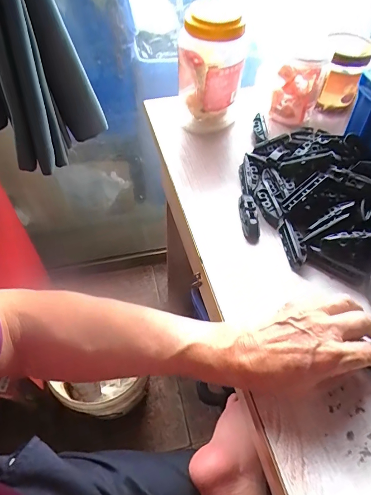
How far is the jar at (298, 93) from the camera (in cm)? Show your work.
Edge pixels: (306, 60), (284, 125)
True size ≈ 11.3 cm
Size in the image = √((306 − 284)² + (125 − 60)²) = 69 px
Focal length ≈ 360 px
Distance = focal length × true size / size in the image = 360 × 11.3 / 69 = 59.0 cm
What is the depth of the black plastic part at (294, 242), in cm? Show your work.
Edge pixels: (284, 219), (301, 267)
True size ≈ 6.4 cm
Size in the image = √((301 − 284)² + (267 − 219)²) = 51 px
Distance = focal length × true size / size in the image = 360 × 6.4 / 51 = 45.2 cm
